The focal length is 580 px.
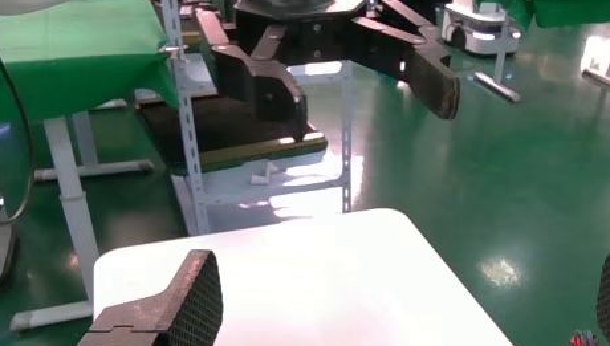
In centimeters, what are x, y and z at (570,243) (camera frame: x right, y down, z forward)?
(98.8, 25.8, 203.9)

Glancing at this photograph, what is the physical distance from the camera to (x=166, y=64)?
1.49 m

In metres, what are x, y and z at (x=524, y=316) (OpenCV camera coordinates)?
(0.688, 0.447, 1.715)

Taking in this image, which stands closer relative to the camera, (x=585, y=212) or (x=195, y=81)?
(x=195, y=81)

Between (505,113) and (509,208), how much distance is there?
0.99 m

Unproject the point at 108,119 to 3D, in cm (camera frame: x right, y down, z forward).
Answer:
(-111.2, -29.1, 350.2)

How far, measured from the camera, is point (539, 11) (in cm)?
282.5

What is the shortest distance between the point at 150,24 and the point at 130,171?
139.4 cm

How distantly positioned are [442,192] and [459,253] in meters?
0.43

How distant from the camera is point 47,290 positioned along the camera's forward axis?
2.24 metres

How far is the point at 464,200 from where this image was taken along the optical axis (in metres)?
2.34

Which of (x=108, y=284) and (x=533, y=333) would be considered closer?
(x=108, y=284)

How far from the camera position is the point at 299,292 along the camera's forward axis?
36.50 inches

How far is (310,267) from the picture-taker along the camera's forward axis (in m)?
0.98

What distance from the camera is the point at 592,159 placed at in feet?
8.52

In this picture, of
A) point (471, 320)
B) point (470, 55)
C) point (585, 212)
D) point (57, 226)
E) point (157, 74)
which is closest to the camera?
point (471, 320)

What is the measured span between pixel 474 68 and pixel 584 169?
1331 millimetres

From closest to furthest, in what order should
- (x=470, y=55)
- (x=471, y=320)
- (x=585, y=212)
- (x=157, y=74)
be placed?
(x=471, y=320) → (x=157, y=74) → (x=585, y=212) → (x=470, y=55)

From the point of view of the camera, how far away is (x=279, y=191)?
182.9cm

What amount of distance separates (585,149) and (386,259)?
2.11 meters

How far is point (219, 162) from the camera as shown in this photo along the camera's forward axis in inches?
72.00

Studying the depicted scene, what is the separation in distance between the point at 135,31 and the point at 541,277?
1.46 meters

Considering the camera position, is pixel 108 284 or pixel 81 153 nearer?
pixel 108 284
